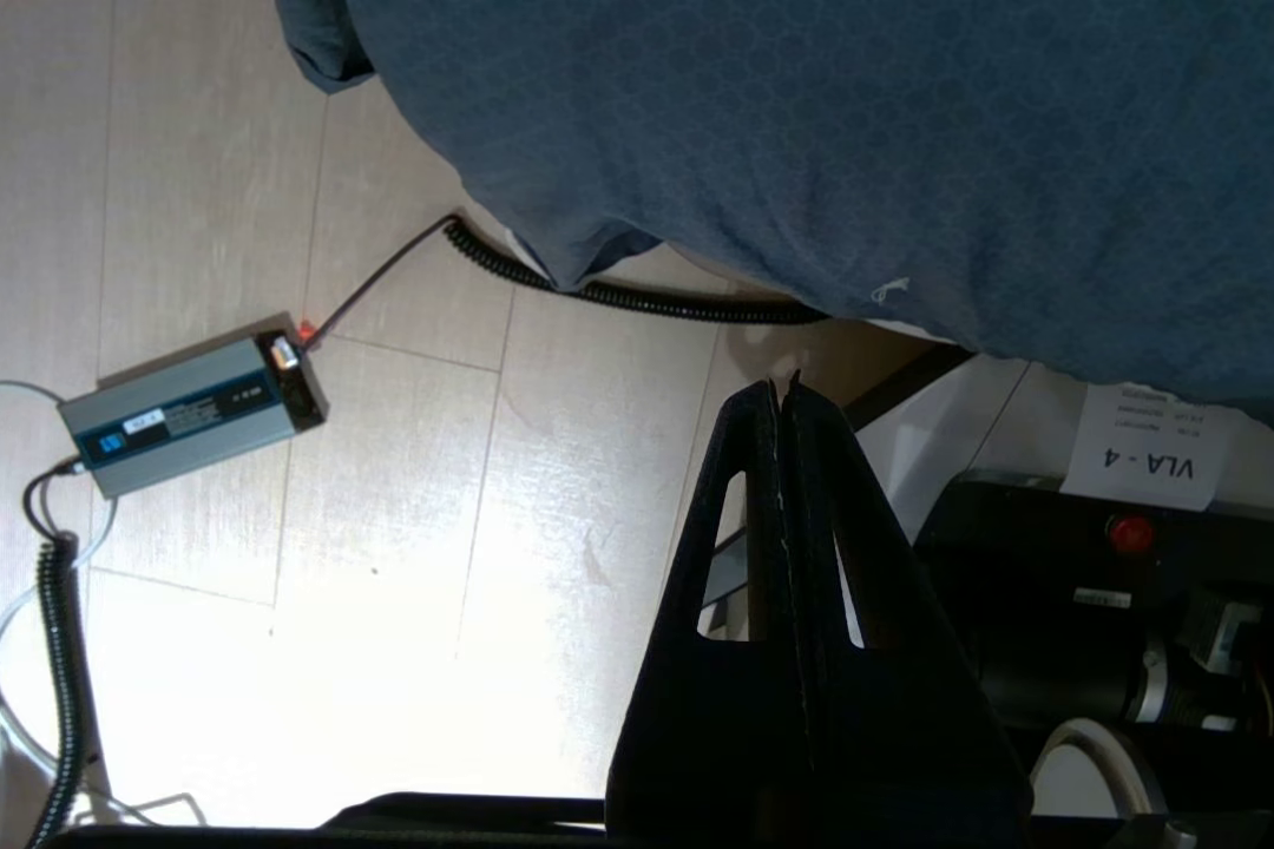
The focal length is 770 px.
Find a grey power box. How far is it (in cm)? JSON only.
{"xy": [220, 399], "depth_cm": 73.7}
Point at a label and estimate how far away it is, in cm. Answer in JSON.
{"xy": [1153, 440], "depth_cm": 48.4}
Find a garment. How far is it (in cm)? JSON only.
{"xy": [1131, 186], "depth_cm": 17.2}
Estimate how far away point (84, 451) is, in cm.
75.8
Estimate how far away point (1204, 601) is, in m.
0.53
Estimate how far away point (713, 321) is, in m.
0.70
